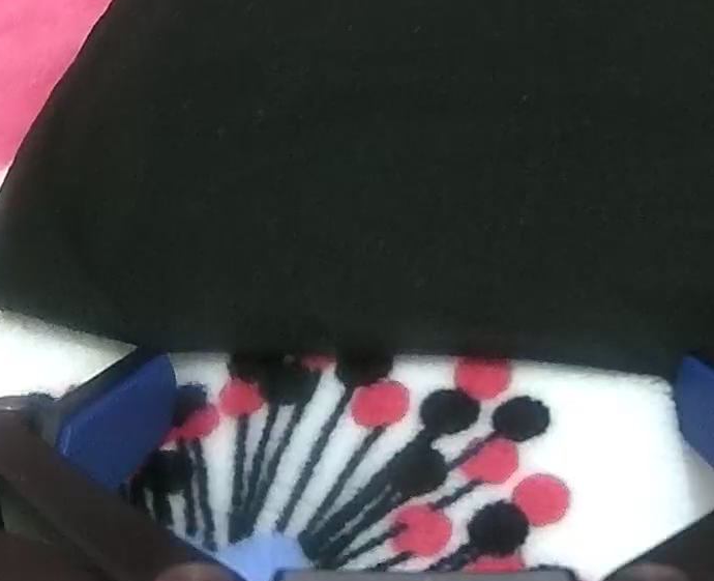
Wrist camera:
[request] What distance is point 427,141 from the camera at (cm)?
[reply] around 18.3 cm
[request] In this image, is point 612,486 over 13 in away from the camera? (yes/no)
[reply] no
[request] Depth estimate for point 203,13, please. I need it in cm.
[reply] around 21.5 cm
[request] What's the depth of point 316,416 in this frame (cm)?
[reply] around 15.1 cm
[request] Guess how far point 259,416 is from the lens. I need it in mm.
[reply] around 152 mm
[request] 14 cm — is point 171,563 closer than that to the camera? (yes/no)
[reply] yes
